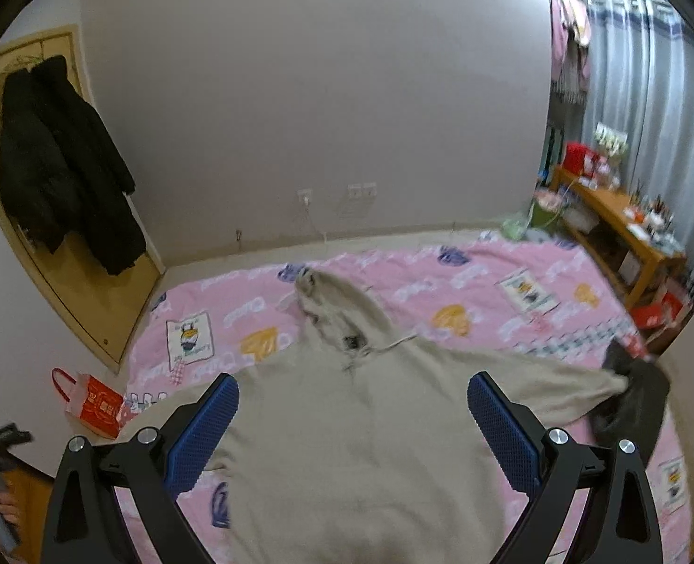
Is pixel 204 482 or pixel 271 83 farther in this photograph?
pixel 271 83

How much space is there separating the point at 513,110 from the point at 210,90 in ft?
5.806

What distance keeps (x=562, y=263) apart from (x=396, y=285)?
0.682 metres

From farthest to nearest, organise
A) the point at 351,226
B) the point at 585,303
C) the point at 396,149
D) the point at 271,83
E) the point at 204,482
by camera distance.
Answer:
1. the point at 351,226
2. the point at 396,149
3. the point at 271,83
4. the point at 585,303
5. the point at 204,482

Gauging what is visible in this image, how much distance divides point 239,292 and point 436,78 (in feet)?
4.812

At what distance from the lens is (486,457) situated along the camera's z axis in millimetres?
503

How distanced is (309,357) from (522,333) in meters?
0.619

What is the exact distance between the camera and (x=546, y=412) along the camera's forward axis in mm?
543

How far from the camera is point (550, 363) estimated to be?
630 mm

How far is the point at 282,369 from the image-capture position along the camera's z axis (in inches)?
28.60

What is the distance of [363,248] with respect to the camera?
1.921m

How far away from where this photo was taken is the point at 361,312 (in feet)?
2.717

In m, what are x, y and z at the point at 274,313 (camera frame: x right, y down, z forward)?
(-0.229, 0.099, 0.883)

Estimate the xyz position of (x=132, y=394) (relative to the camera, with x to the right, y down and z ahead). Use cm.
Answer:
(-66.6, 33.6, 65.8)

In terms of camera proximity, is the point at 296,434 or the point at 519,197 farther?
the point at 519,197

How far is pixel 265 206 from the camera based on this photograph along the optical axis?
181.9cm

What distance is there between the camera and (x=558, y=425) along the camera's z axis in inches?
19.91
